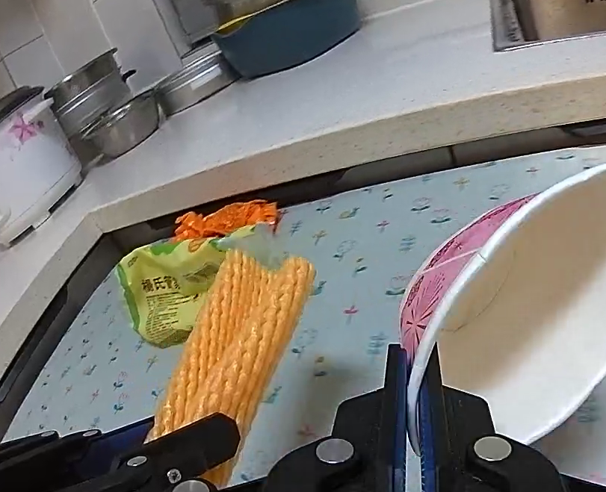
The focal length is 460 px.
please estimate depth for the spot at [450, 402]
9.3 centimeters.
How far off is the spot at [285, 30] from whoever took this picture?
69.3 centimeters.
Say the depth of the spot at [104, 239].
65.0 centimeters.
